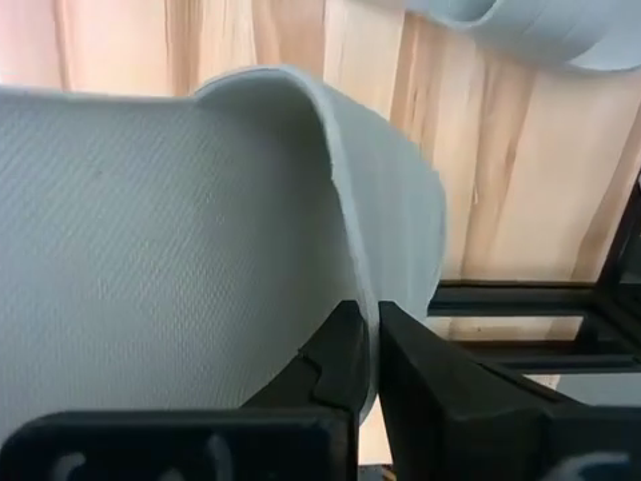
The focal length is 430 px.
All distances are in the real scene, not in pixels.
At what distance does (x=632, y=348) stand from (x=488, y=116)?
18.6 centimetres

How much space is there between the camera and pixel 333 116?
105 millimetres

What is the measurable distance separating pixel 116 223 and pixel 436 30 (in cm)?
20.9

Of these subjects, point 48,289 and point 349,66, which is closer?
point 48,289

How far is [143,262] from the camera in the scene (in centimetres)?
13.4

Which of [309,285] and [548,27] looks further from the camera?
[548,27]

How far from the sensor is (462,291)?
0.307m

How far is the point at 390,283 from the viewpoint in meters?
0.118

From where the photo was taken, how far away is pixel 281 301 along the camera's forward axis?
5.43 inches

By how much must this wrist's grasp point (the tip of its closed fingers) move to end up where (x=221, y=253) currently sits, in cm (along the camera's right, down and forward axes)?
(-4.3, -1.6, 2.8)

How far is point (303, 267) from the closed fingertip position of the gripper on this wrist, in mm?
34

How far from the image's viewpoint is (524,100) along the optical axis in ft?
0.895

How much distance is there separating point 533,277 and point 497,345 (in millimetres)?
60

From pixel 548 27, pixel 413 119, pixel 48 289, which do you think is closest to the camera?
pixel 48 289

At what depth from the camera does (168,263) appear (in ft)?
0.444

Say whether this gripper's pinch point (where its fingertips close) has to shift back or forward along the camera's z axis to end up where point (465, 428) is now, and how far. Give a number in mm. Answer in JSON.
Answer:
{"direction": "back", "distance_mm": 59}

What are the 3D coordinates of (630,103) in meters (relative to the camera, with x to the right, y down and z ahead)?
(0.206, -0.091, 0.282)

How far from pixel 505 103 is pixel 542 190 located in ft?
0.228

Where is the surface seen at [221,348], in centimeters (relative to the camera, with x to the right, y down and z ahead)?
(-3.2, 3.4, 13.7)

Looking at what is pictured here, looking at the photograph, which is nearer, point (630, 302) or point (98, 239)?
point (98, 239)

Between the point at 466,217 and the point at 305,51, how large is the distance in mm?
153

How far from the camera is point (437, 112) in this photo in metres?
0.268

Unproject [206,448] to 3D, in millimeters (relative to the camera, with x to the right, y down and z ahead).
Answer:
(-9, 17, 35)

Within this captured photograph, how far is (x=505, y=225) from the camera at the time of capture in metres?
0.306

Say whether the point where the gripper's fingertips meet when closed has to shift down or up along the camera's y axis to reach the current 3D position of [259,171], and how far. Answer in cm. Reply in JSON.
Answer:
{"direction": "up", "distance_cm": 4.2}

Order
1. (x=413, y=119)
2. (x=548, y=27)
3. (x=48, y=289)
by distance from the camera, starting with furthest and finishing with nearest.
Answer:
(x=413, y=119), (x=548, y=27), (x=48, y=289)

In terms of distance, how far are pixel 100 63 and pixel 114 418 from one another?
248 mm
